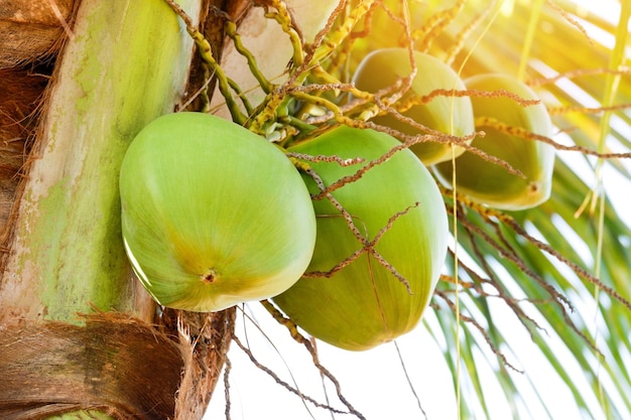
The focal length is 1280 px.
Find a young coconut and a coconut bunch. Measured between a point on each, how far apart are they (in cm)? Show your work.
Young coconut: pixel (400, 245), depth ≈ 129.8 cm
Coconut bunch: pixel (329, 202), depth ≈ 130.3 cm
Offset in the image plane ≈ 8.4 cm
Depth offset = 130.3 − 129.8 = 0.5 cm
Total distance = √(offset in the image plane² + depth offset²) = √(8.4² + 0.5²) = 8.4 cm
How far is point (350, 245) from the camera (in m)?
1.297
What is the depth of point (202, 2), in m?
1.356
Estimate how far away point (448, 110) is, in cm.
154.7
